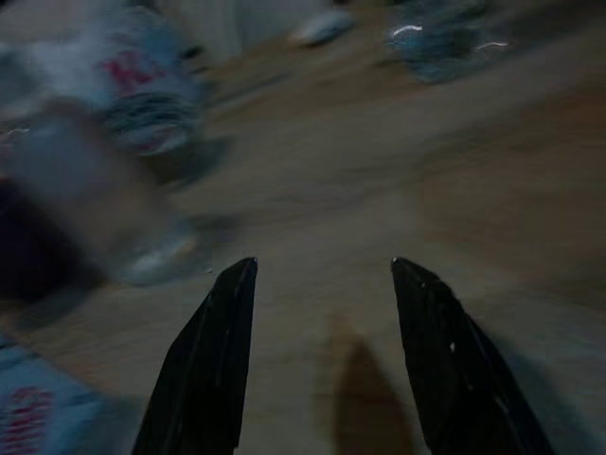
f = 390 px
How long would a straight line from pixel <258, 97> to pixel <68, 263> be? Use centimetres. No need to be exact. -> 22 cm.
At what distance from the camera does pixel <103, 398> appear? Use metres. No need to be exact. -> 0.15 m.
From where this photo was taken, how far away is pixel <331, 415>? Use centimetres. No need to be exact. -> 11 cm.
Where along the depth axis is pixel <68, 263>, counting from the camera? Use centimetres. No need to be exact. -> 27 cm.
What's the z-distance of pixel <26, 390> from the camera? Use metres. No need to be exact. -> 0.16 m.
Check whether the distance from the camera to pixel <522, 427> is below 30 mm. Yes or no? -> No.
